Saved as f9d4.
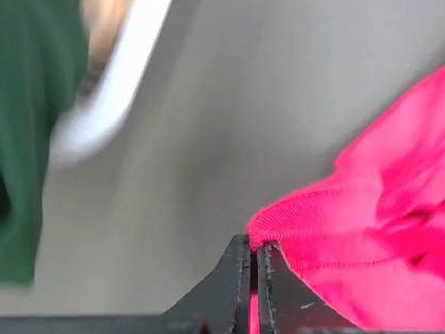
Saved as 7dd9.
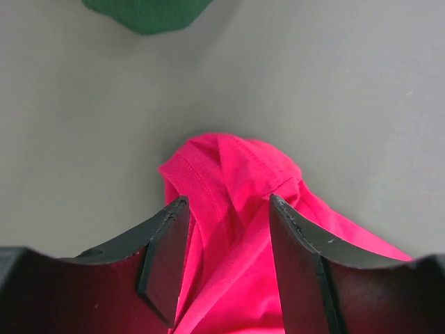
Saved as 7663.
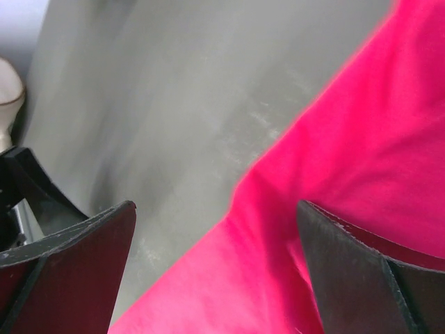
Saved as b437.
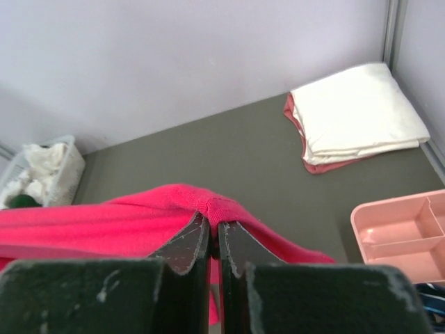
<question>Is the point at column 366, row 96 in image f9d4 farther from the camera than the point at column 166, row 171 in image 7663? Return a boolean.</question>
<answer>true</answer>
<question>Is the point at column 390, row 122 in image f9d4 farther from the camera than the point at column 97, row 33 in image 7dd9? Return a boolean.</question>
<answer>true</answer>
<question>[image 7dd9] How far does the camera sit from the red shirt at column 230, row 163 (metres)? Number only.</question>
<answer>0.19</answer>
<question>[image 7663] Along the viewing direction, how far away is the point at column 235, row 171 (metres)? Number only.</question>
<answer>0.18</answer>
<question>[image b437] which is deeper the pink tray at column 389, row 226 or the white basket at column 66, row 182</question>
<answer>white basket</answer>
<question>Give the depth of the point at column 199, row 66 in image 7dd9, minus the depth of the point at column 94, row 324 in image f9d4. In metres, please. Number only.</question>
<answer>0.19</answer>
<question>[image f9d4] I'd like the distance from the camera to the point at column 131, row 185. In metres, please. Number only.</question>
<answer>0.27</answer>
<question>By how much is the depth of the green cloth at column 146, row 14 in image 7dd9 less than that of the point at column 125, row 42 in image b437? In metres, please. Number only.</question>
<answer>0.53</answer>
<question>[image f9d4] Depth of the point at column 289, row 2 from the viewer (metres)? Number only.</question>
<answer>0.29</answer>
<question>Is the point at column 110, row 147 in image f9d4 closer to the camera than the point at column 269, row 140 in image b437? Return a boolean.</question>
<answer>true</answer>
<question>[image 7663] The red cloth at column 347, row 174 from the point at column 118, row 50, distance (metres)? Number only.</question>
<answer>0.25</answer>
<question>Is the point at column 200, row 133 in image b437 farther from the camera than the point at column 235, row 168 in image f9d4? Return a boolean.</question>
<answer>true</answer>
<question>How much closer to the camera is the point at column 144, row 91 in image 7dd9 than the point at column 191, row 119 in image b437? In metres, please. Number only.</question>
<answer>0.63</answer>
